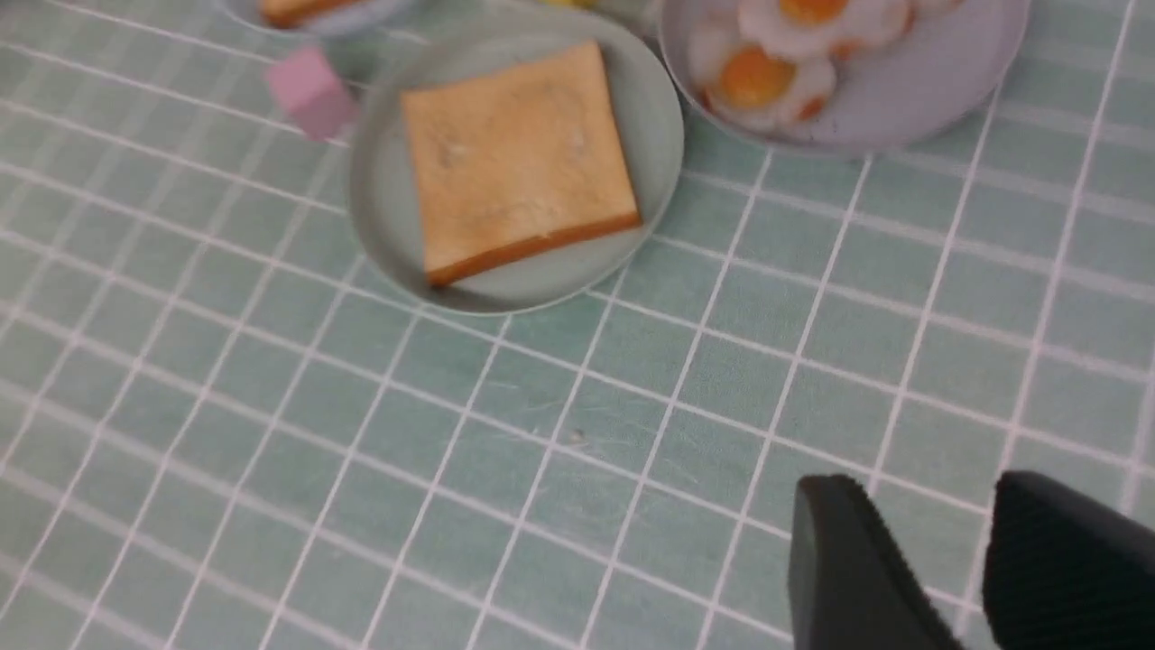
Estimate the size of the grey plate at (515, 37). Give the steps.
True span: about 19.4 cm
Edges: (361, 241), (671, 83)
Apparent span = sqrt((671 - 361)^2 + (241 - 83)^2) = 348 px
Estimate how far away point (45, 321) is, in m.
0.51
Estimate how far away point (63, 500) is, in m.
0.46
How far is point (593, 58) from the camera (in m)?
0.45
